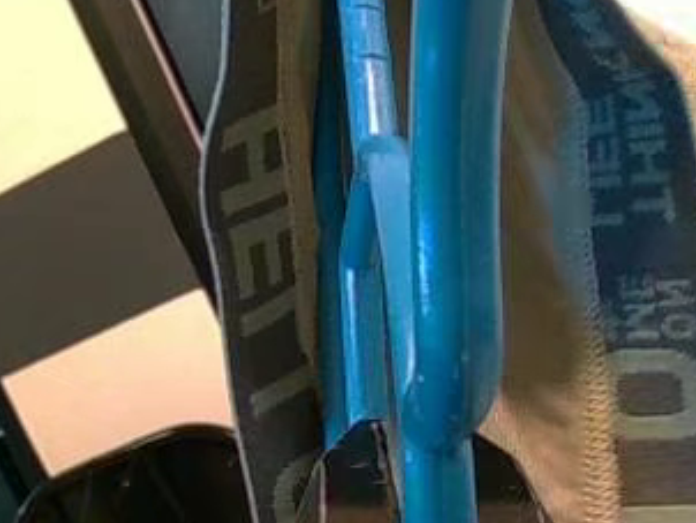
If you measured from the camera, how much farther would the spot at (238, 8) be than the spot at (425, 399)? Measure in meters.

~0.072 metres

I need the actual distance from the spot at (558, 61) to the spot at (309, 438), not the on-screen one. Measure in meters.

~0.072 metres

I want to know how far the spot at (558, 61) is from the camera. Measure in meters.

~0.148 metres

